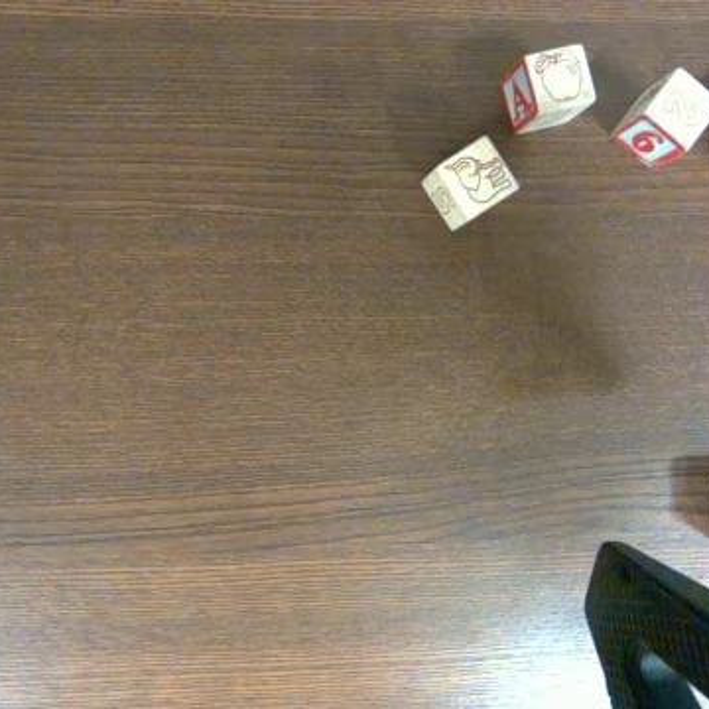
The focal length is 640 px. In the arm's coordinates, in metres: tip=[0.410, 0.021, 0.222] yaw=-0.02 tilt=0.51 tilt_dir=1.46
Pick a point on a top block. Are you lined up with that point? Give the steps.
Top block: pixel (546, 85)
Where the gripper would land: (254, 447)
Offset right in the picture ≈ 0.139 m
Offset up in the picture ≈ 0.179 m
Picture right, in the arm's axes = (cos(yaw), sin(yaw)) = (cos(-0.02), sin(-0.02)) = (1.000, -0.020)
Picture up, in the arm's axes = (-sin(yaw), cos(yaw)) = (0.020, 1.000)
Move = offset right · picture right + offset up · picture up = 0.139 · (1.000, -0.020) + 0.179 · (0.020, 1.000) = (0.143, 0.176) m
Target = tip + move = (0.410, 0.021) + (0.143, 0.176) = (0.553, 0.197) m
Distance to move = √(0.143² + 0.176²) = 0.227 m
Lined up (within 0.02 m)? 0.227 ≥ 0.02, so no
